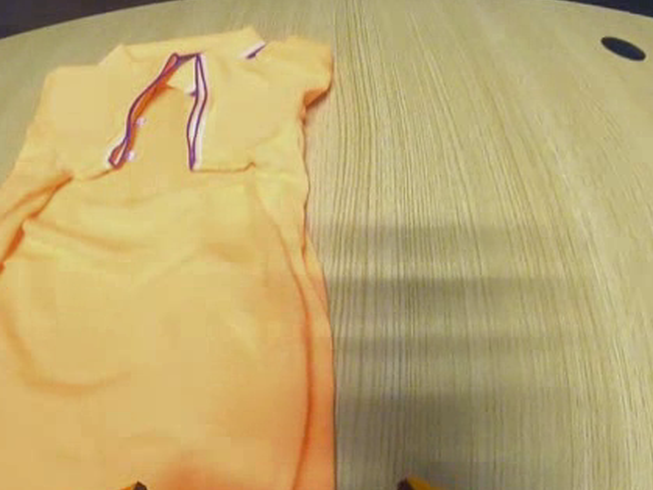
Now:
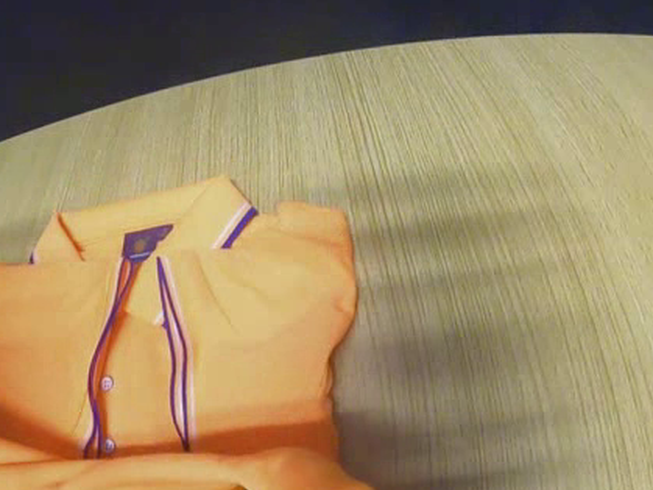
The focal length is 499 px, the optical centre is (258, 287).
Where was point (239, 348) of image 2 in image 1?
[240, 104]
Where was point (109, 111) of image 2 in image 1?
[168, 7]
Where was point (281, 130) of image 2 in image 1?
[295, 20]
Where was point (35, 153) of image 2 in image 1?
[102, 29]
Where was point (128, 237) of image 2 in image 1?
[171, 64]
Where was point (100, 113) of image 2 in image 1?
[160, 8]
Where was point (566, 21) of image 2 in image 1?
out of view
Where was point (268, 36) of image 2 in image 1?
out of view
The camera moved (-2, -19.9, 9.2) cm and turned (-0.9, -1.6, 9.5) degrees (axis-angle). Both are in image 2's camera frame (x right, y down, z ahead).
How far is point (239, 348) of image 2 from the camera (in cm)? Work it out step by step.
Match in image 1: (240, 104)
Lens distortion: too large to triangulate
Depth: about 26.8 cm
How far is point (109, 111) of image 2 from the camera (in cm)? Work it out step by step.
Match in image 1: (168, 7)
Lens distortion: too large to triangulate
Depth: about 45.9 cm
